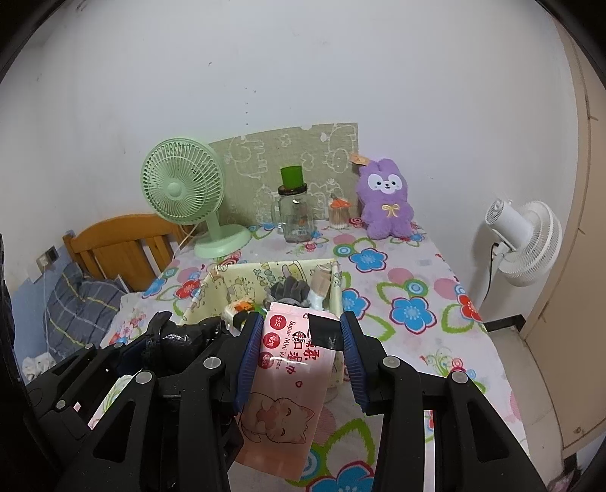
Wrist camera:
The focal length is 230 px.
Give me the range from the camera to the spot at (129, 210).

~0.723m

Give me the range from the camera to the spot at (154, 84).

~0.473m

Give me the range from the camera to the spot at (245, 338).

~0.093m

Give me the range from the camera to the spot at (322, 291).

~0.321m

